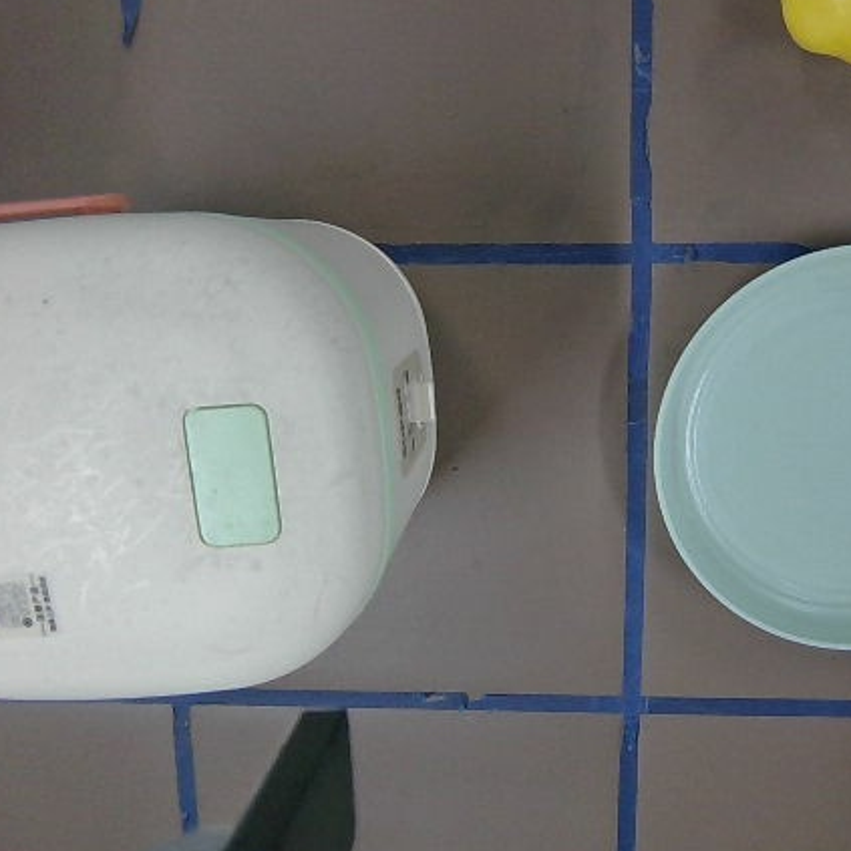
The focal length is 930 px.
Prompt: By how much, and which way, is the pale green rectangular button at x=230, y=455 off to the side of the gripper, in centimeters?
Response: 11.5 centimeters to the left

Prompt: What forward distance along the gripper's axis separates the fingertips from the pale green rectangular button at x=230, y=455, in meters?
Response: 0.134 meters

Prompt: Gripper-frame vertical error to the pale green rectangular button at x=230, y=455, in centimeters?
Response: 2.5 centimeters up

